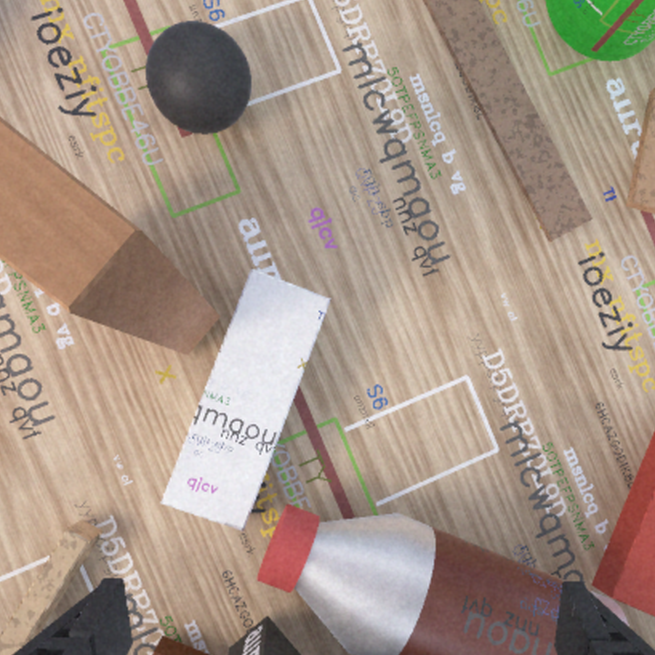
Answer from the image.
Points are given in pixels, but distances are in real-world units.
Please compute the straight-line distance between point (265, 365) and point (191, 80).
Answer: 10.6 cm
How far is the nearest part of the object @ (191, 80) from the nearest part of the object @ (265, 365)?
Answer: 5.7 cm
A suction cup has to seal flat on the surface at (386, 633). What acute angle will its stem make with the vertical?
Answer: 21°
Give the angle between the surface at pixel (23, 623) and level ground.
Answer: 1°
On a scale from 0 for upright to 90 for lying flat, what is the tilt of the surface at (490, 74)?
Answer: 90°
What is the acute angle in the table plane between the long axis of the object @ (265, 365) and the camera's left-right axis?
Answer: 69°
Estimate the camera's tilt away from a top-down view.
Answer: 7°
